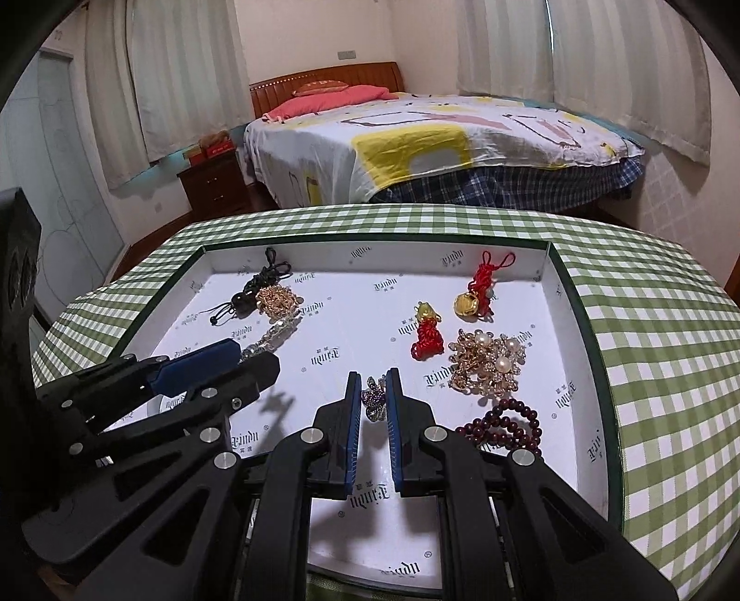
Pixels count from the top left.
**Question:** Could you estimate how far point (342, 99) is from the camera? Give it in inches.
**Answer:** 61.7

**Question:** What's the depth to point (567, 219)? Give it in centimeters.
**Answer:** 30.5

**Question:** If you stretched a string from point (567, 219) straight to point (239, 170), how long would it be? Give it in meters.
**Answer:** 2.059

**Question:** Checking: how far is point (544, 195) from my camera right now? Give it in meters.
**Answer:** 0.597

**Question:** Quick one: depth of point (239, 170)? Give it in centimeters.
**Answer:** 170.1

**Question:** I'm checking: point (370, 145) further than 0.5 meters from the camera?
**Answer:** no

